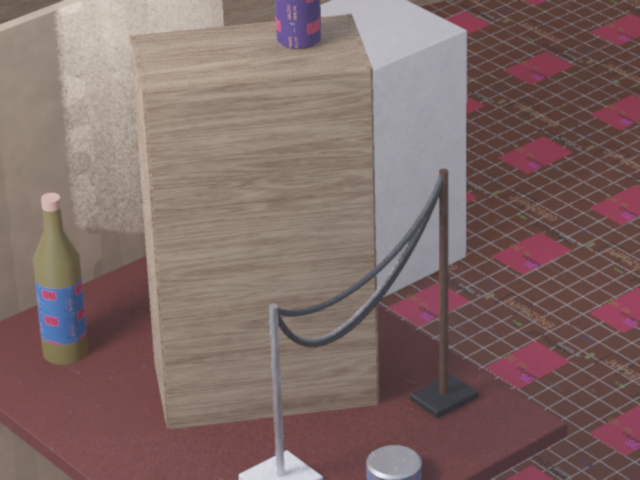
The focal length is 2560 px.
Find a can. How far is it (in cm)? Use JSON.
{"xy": [394, 464], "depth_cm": 394.5}
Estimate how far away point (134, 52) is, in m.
3.88
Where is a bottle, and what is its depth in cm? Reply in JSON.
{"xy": [59, 290], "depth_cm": 418.1}
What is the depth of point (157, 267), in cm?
393.8
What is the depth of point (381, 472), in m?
3.93
